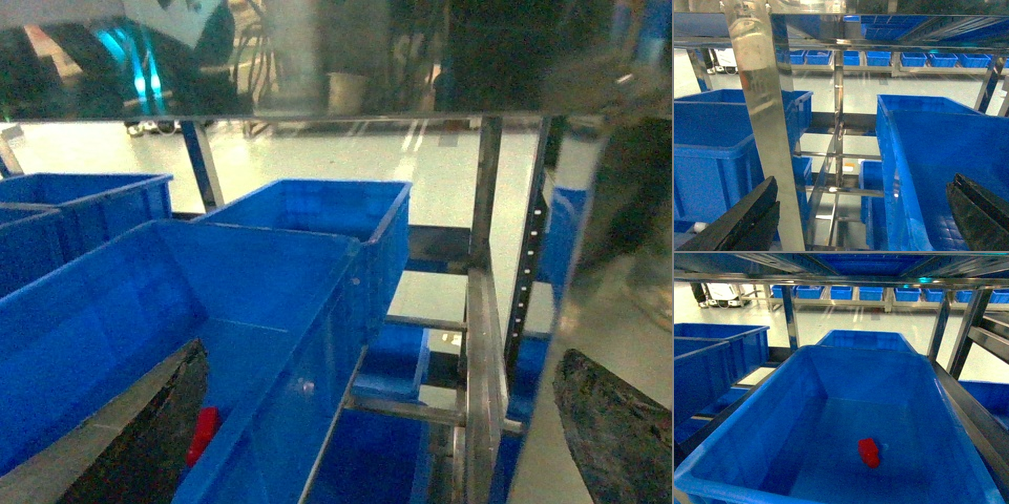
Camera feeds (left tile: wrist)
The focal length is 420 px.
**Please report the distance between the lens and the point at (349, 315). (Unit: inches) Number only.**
19.9

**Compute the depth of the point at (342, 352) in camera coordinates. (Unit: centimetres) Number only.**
49.5

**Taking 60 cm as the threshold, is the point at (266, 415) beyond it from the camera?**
No

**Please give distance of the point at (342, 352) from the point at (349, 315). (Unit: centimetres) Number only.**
4.4

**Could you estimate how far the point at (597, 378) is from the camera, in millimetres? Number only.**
85

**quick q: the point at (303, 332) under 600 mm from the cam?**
Yes

